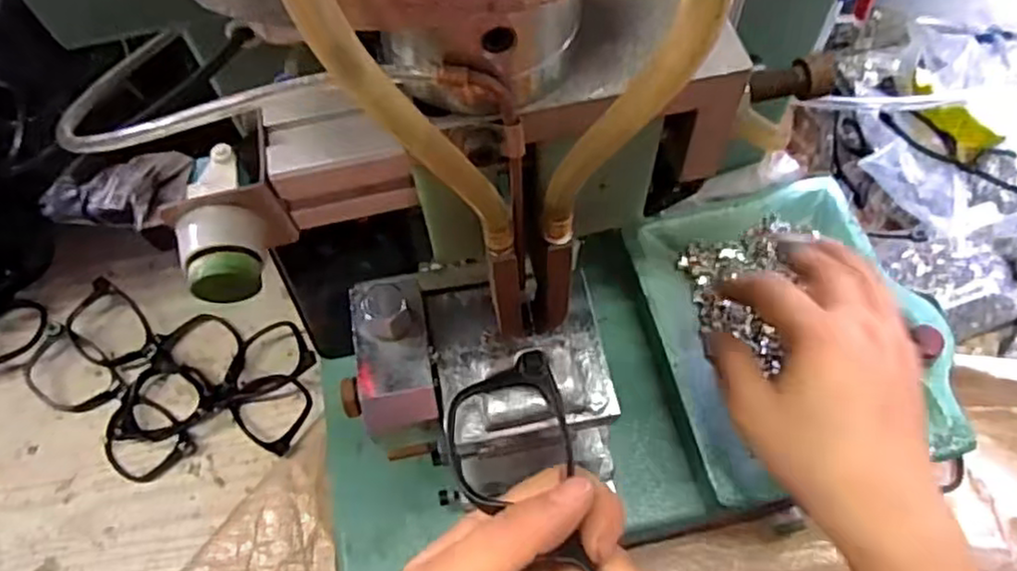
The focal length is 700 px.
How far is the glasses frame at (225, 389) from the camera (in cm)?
47.2
